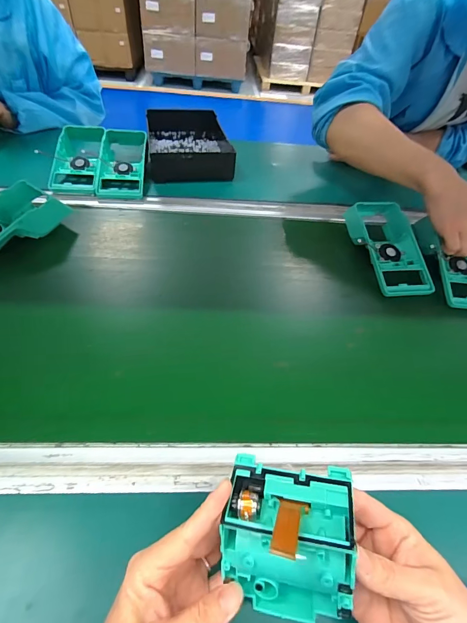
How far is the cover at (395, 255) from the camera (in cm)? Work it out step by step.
Endpoints: (369, 202), (405, 296)
Actual span ≈ 15.5 cm
Span in the image = √((405 − 369)² + (296 − 202)²) = 101 px
Focal length ≈ 330 px
Depth = focal length × actual span ÷ span in the image = 330 × 15.5 ÷ 101 = 50.6 cm
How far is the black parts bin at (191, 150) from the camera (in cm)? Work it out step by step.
Endpoints: (147, 151), (236, 152)
Actual span ≈ 18.6 cm
Span in the image = √((236 − 147)² + (152 − 151)²) = 89 px
Depth = focal length × actual span ÷ span in the image = 330 × 18.6 ÷ 89 = 69.0 cm
